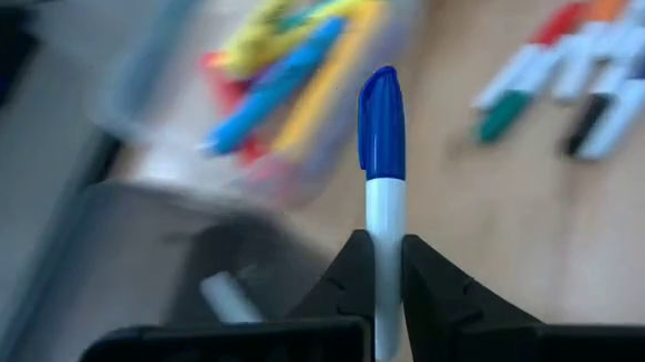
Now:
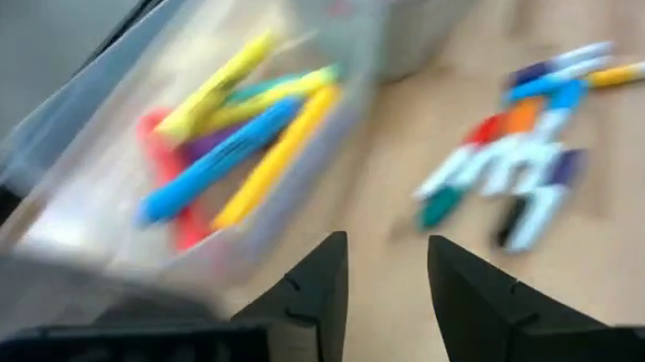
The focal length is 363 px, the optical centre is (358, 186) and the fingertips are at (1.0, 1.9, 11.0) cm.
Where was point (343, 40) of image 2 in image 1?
out of view
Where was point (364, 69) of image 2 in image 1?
out of view
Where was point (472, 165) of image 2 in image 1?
[542, 65]
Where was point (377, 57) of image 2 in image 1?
out of view
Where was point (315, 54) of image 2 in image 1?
out of view
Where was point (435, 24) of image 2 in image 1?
out of view
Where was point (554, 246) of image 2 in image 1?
[636, 152]
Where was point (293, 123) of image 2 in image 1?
[342, 43]
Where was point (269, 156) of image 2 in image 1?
[321, 81]
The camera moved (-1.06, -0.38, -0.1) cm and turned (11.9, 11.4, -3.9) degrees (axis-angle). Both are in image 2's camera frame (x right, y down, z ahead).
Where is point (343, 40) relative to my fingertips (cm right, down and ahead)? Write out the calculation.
Match in image 1: out of view, so can't triangulate
Estimated depth ≈ 26.8 cm
Right of the camera = (x - centre x) × depth / focal length = (343 - 358) × 26.8 / 363 = -1.1 cm
Down from the camera = (y - centre y) × depth / focal length = (40 - 186) × 26.8 / 363 = -10.8 cm
Offset = (right, down, depth) - fingertips = (-1.1, -10.8, 26.8) - (1.0, 1.9, 11.0) = (-2.1, -12.7, 15.8) cm
Between the fingers? no
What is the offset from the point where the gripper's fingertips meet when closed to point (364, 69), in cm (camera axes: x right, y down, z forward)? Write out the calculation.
Match in image 1: out of view, so can't triangulate
Estimated depth ≈ 27.5 cm
Right of the camera = (x - centre x) × depth / focal length = (364 - 358) × 27.5 / 363 = 0.5 cm
Down from the camera = (y - centre y) × depth / focal length = (69 - 186) × 27.5 / 363 = -8.9 cm
Offset = (right, down, depth) - fingertips = (0.5, -8.9, 27.5) - (1.0, 1.9, 11.0) = (-0.5, -10.8, 16.5) cm
Between the fingers? no
